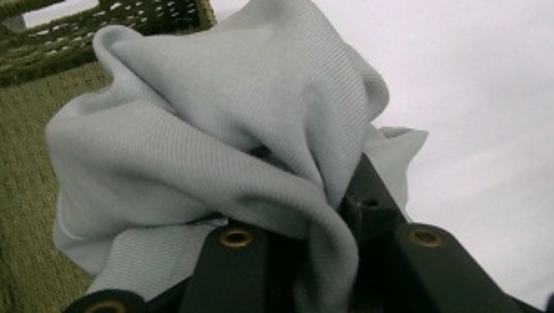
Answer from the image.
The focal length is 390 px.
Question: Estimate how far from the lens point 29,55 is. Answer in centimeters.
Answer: 36 cm

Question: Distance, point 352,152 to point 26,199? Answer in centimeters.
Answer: 39 cm

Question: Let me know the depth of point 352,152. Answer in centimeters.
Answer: 9 cm

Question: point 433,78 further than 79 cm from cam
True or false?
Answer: false

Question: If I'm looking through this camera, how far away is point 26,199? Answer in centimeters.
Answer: 37 cm

